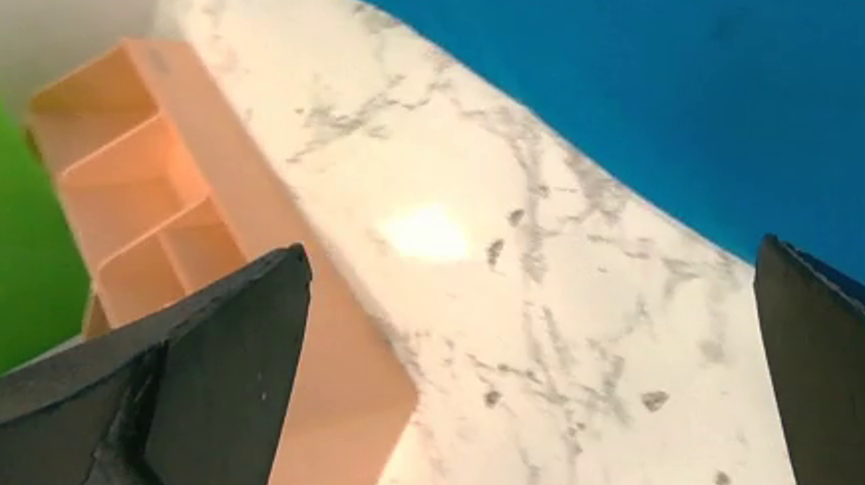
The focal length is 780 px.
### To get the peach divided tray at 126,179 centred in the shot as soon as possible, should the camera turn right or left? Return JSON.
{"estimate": "left"}

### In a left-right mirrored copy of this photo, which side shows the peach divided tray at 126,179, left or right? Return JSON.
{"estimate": "right"}

